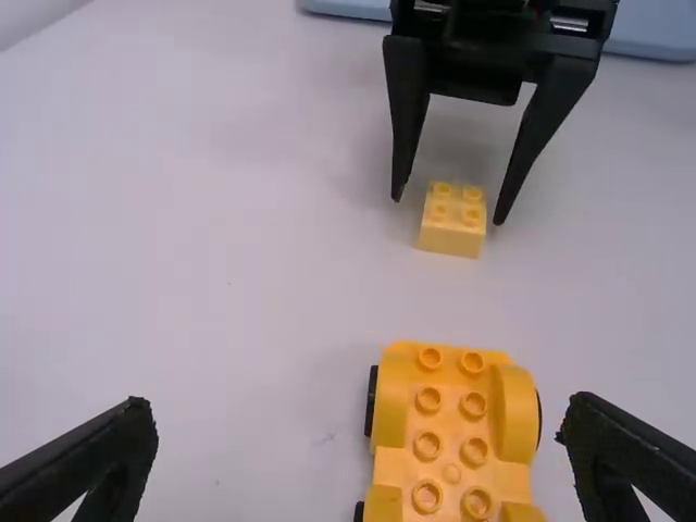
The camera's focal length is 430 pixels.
After going 31 centimeters forward, am I still short of the pale yellow studded block located at (x=452, y=225)?
(1) Yes
(2) No

(2)

Relative to my fingertips, how far to the side is the pale yellow studded block located at (x=452, y=225)?
(1) 4.7 centimeters right
(2) 4.7 centimeters left

(1)

